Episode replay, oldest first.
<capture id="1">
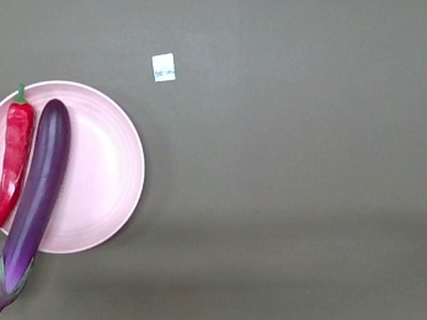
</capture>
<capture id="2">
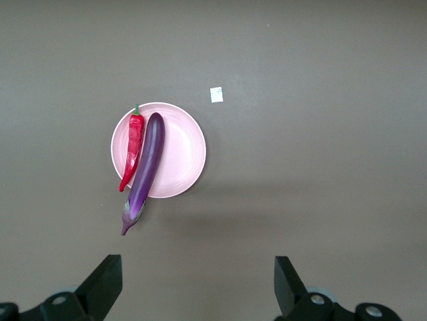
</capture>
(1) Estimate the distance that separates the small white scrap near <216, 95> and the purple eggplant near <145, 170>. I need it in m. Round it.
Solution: roughly 0.21 meters
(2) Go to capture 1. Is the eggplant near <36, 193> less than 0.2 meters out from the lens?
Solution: No
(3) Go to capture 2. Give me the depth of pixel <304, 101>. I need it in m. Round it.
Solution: Roughly 0.54 meters from the viewpoint.
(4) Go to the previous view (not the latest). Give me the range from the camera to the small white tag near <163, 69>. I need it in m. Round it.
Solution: Somewhere near 0.55 meters.
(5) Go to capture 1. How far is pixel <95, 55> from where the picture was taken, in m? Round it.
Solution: 0.55 meters or so.
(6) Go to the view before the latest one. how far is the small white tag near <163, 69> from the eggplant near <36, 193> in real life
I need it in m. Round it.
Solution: roughly 0.20 meters
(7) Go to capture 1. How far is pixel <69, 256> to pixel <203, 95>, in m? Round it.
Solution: About 0.25 meters apart.
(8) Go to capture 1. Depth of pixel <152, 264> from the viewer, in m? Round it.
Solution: Somewhere near 0.57 meters.
